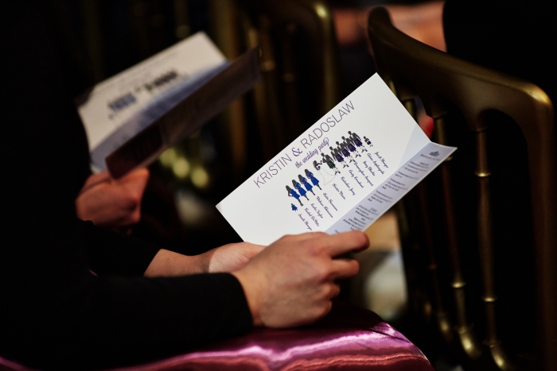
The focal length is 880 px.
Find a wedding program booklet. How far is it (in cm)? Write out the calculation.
Pixel: (336, 171)
Endpoints: (233, 226), (417, 126)
Apparent span = sqrt((417 - 233)^2 + (226 - 126)^2) = 209 px
Real span ≈ 21.0 cm
Depth = focal length * real span / apparent span = 880 * 21.0 / 209 = 88.4 cm
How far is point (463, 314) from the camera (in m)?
1.042
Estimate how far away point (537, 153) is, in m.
0.887
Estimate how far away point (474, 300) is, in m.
1.054
